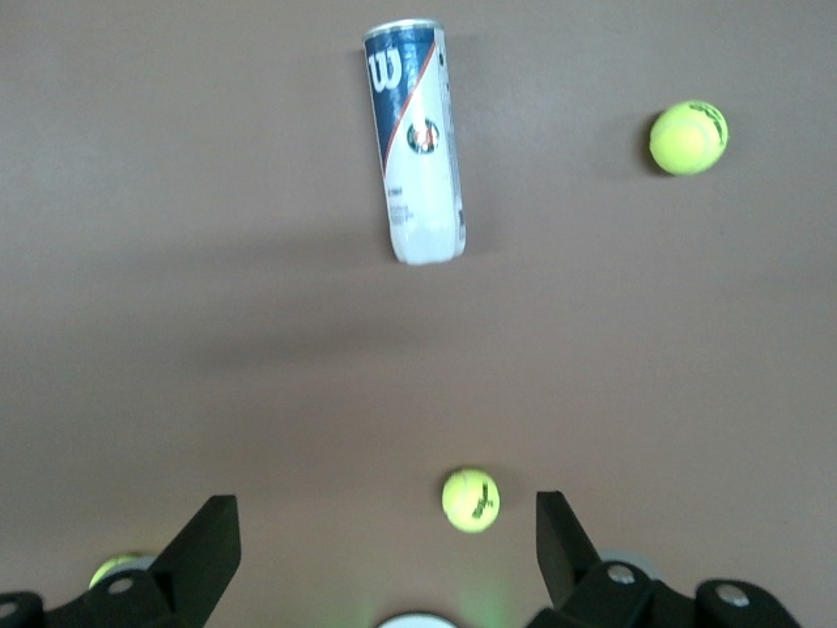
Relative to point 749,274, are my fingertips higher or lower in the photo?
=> The fingertips are lower in the photo.
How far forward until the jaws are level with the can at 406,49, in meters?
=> It's 0.292 meters.
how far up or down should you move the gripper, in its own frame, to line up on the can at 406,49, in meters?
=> The gripper should go 0.253 meters up.
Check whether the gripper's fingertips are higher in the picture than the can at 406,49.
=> No.
